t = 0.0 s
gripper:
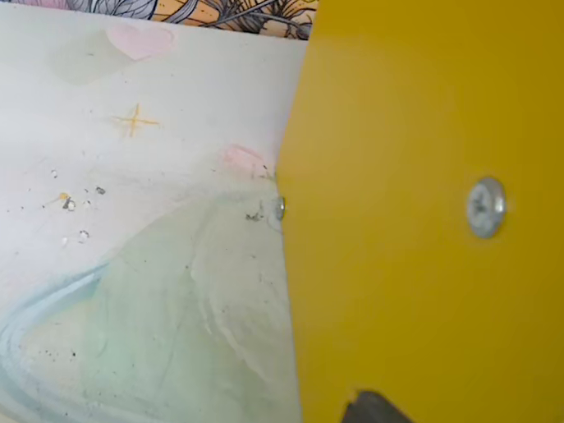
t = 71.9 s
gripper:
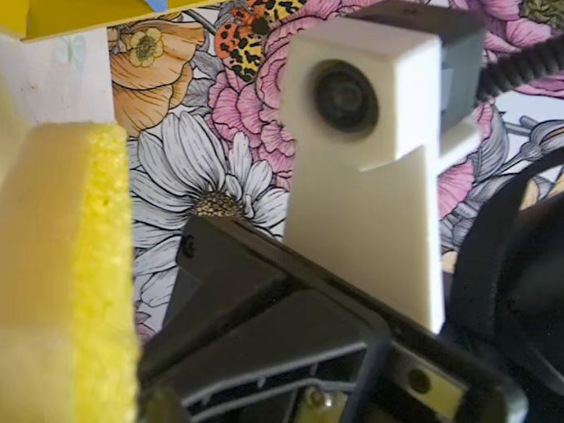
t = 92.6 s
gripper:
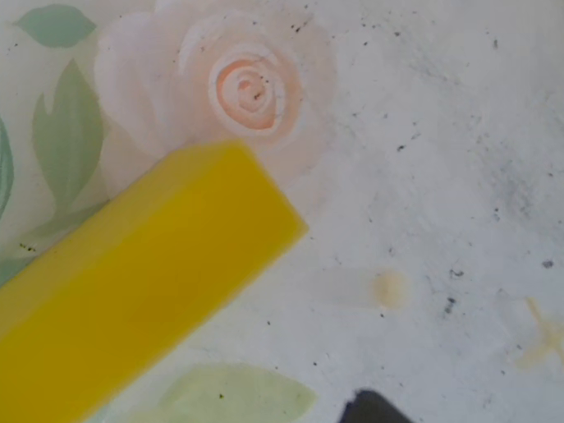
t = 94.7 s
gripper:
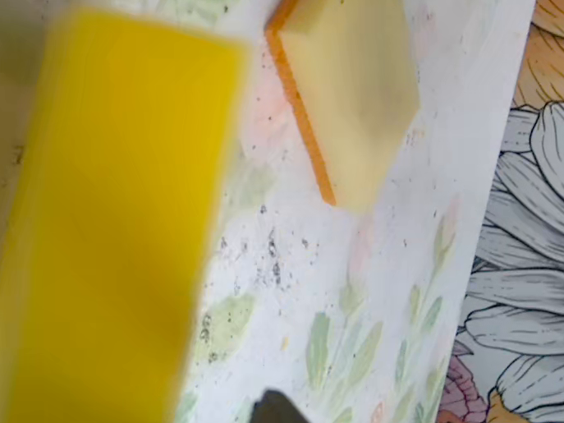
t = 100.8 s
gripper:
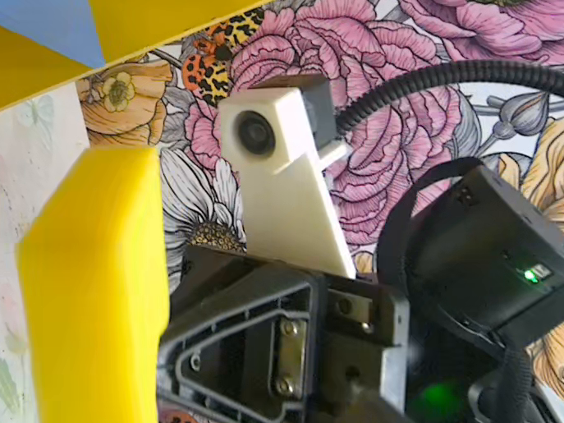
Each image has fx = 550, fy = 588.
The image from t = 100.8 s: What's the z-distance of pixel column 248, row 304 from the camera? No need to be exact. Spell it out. twenty-three centimetres
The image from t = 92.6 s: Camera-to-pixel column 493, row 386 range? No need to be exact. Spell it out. twenty-five centimetres
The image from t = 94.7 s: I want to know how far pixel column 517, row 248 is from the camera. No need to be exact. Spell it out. seventy-two centimetres
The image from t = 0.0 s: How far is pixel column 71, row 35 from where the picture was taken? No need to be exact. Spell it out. thirty-nine centimetres
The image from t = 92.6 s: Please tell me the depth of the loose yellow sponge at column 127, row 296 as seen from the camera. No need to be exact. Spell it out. thirteen centimetres
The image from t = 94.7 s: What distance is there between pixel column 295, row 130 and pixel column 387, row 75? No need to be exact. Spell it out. five centimetres
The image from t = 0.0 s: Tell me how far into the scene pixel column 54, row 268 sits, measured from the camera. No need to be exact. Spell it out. twenty-five centimetres
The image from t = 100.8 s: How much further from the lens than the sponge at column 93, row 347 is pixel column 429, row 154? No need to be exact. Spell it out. seventy-one centimetres
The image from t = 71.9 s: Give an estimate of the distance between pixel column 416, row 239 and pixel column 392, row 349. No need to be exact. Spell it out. three centimetres
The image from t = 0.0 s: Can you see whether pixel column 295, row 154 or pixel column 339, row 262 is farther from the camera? pixel column 295, row 154
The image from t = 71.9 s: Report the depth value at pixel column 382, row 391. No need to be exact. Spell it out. eighteen centimetres
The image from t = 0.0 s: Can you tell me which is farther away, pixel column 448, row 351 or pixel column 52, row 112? pixel column 52, row 112
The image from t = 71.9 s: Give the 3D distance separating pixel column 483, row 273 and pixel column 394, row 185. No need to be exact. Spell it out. eight centimetres
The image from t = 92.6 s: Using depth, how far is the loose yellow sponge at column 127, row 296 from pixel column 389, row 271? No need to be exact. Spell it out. thirteen centimetres
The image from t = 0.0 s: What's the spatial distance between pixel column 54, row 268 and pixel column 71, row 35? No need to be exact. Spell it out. twenty-one centimetres
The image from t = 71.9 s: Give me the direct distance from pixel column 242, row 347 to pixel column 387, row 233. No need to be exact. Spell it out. six centimetres
